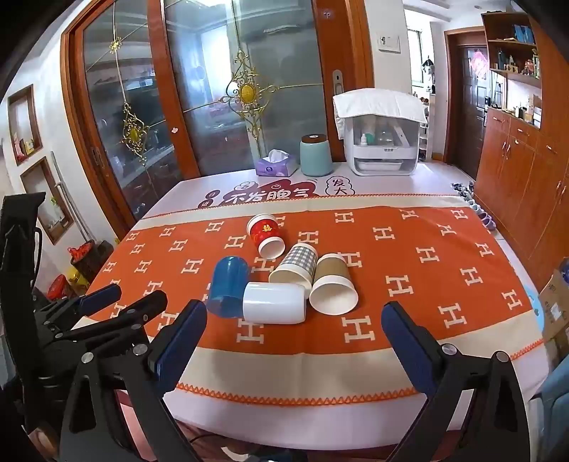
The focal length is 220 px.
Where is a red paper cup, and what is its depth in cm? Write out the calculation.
Pixel: (263, 231)
Endpoints: (256, 215), (277, 257)
Size in the image = √((277 − 256)² + (257 − 215)²) = 47 px
Real size ≈ 10.1 cm
Depth = focal length × real size ÷ size in the image = 220 × 10.1 ÷ 47 = 47.3 cm
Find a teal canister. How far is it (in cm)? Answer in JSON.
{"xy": [315, 146], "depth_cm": 68.7}
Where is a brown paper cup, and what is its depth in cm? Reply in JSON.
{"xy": [333, 295], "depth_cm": 34.3}
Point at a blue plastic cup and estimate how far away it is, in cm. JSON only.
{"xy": [230, 279], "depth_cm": 35.8}
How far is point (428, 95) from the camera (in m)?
2.26
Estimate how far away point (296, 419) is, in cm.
22.4
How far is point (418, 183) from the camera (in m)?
0.66
